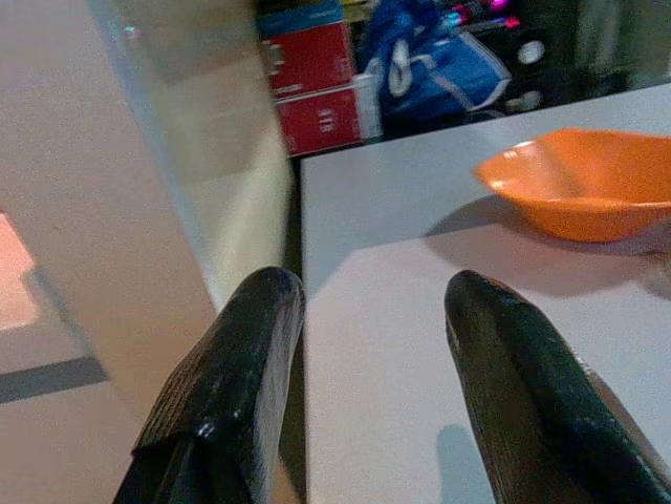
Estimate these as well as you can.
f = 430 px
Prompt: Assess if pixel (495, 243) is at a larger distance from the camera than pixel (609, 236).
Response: yes

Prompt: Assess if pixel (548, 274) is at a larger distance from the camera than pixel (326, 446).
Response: yes

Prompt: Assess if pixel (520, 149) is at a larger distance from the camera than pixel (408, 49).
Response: no

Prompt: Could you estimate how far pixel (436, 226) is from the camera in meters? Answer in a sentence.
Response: It's 0.455 metres away.

